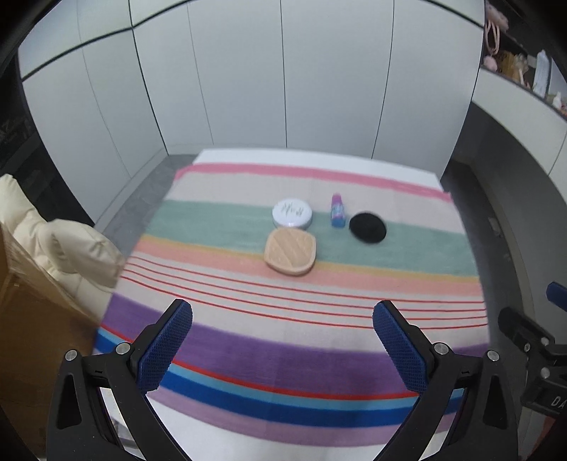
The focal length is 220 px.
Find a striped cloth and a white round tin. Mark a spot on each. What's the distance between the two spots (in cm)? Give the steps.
Striped cloth: at (248, 340), depth ≈ 21.6 cm
White round tin: at (292, 212), depth ≈ 30.3 cm
Gap across the image ≈ 15.7 cm
Depth gap = 30.3 - 21.6 = 8.7 cm
Distance = √(gap across the image² + depth gap²) = √(15.7² + 8.7²) = 17.9 cm
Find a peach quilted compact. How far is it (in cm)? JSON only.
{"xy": [291, 251], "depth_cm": 26.4}
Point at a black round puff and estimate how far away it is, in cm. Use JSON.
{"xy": [367, 227], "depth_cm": 29.2}
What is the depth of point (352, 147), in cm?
102.2
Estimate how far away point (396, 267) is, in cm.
26.1
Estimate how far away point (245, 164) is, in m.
0.409
